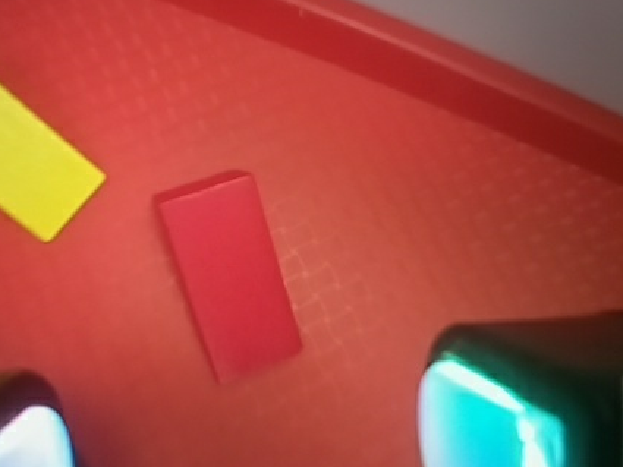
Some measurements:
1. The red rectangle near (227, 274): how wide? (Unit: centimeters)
Roughly 2.9 centimeters.
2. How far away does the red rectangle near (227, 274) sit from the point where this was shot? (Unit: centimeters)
14.3 centimeters.
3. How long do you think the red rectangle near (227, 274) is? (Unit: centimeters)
Estimated 5.9 centimeters.
